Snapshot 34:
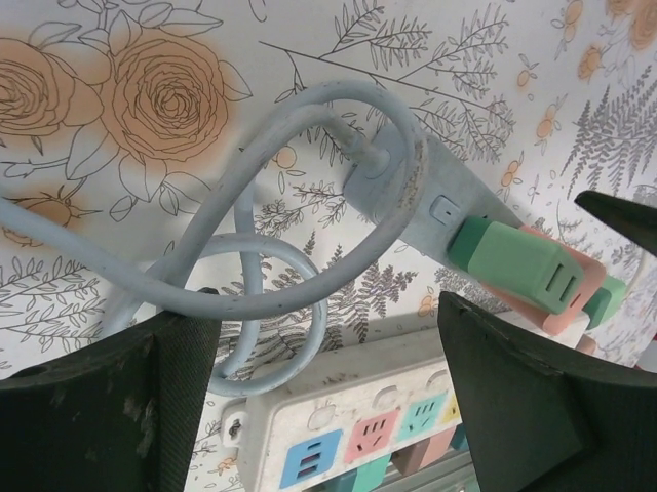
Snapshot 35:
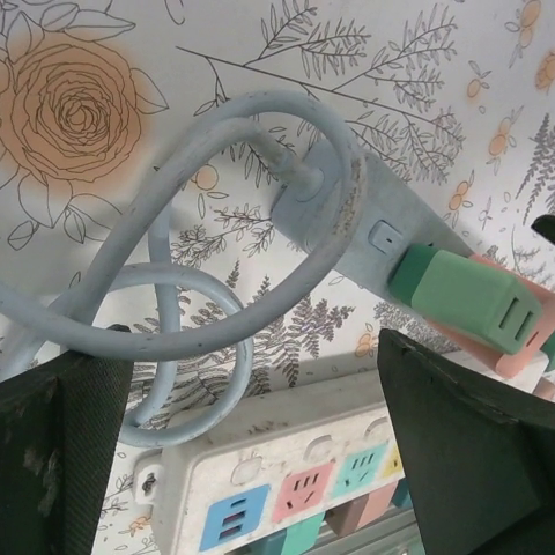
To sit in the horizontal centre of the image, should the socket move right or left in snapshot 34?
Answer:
left
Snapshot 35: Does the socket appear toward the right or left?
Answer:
right
